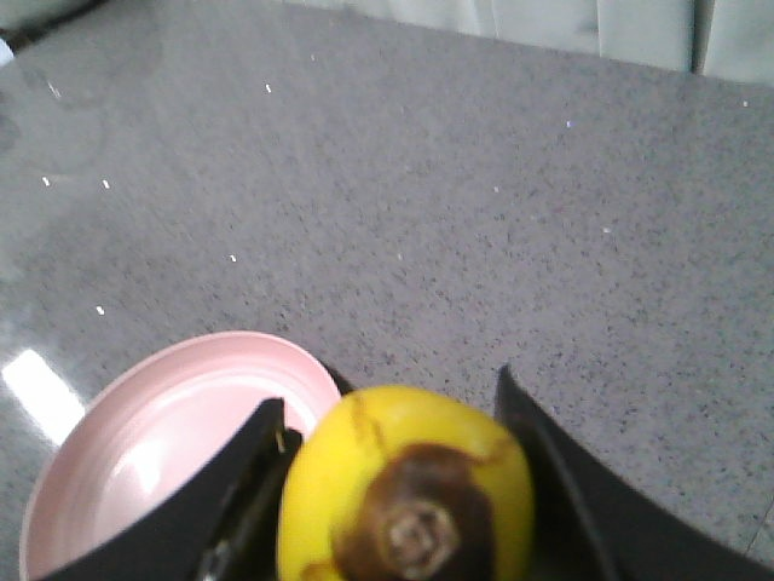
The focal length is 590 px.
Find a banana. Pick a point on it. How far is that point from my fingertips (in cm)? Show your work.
Where the fingertips would meet: pixel (398, 440), depth ≈ 11.7 cm
Banana: pixel (409, 487), depth ≈ 7.8 cm
Forward = object depth - fingertip depth = 7.8 - 11.7 = -3.9 cm
Right of the fingertips ≈ 0.0 cm
Down from the fingertips ≈ -0.4 cm
Straight-line distance = sqrt(forward^2 + right^2 + down^2) = sqrt((-3.9)^2 + 0.0^2 + (-0.4)^2) = 3.9 cm
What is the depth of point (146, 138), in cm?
65.5
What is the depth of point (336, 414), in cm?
9.6
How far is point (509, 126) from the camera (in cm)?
52.3
